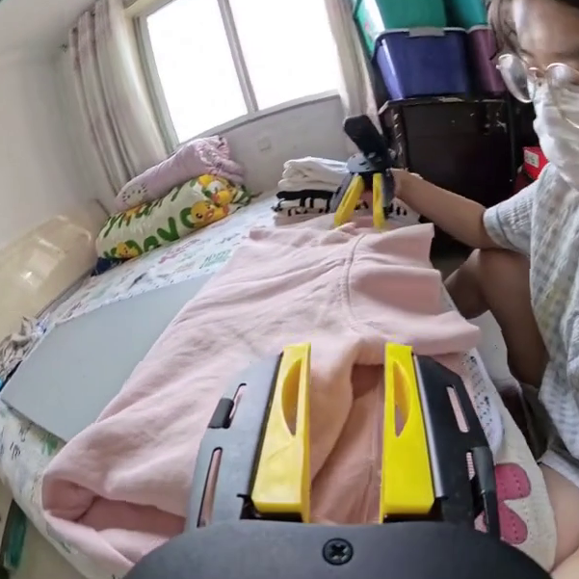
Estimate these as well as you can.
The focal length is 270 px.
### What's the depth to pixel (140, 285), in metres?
0.938 metres

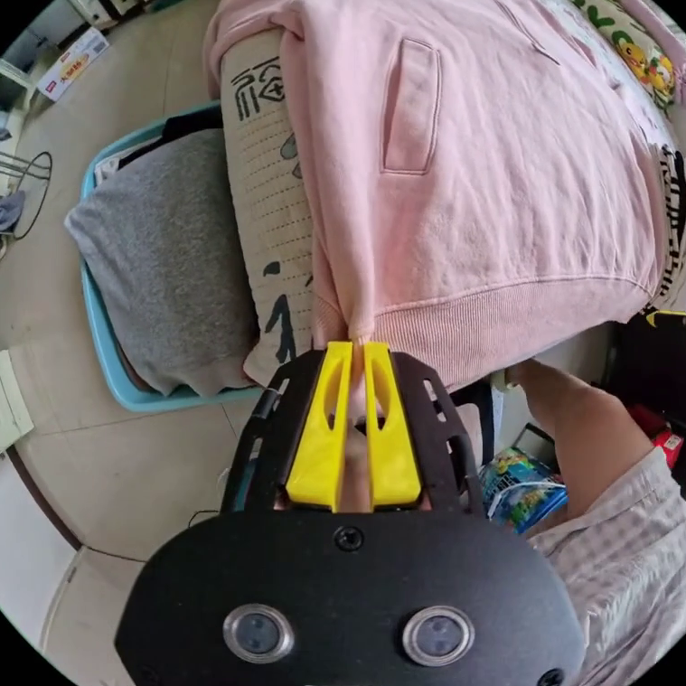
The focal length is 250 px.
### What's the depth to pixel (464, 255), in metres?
0.179 metres

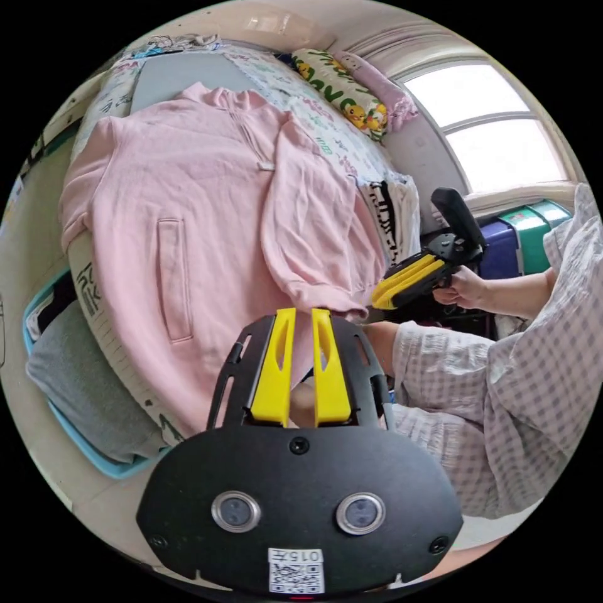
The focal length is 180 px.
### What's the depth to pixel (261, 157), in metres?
0.306 metres

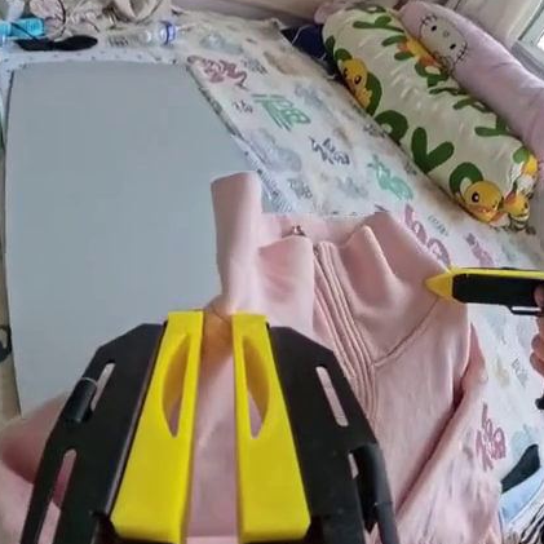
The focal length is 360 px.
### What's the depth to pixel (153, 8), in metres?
1.061 metres

